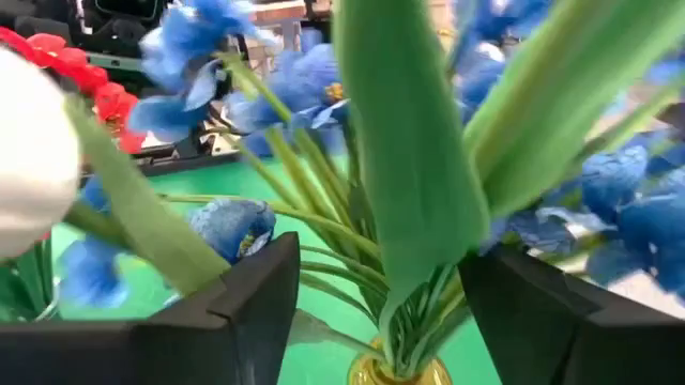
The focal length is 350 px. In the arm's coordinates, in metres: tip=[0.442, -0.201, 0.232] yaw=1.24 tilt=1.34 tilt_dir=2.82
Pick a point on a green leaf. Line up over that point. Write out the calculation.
Green leaf: pixel (412, 161)
Going straight down, the gripper lands at: (373, 249)
Gap right in the picture ≈ 0.008 m
Gap up in the picture ≈ -0.009 m, ignoring height (the point only appears above the landing spot because of the viewpoint)
Picture right, in the arm's axes = (cos(yaw), sin(yaw)) = (cos(1.24), sin(1.24)) = (0.325, 0.946)
Picture up, in the arm's axes = (-sin(yaw), cos(yaw)) = (-0.946, 0.325)
Move = gap right × picture right + gap up × picture up = 0.008 × (0.325, 0.946) + (-0.009) × (-0.946, 0.325) = (0.011, 0.005) m
New position = tip + move = (0.442, -0.201) + (0.011, 0.005) = (0.453, -0.196) m
Distance to move = √(0.011² + 0.005²) = 0.012 m
Lined up before moving (within 0.02 m)? 0.012 < 0.02, so yes
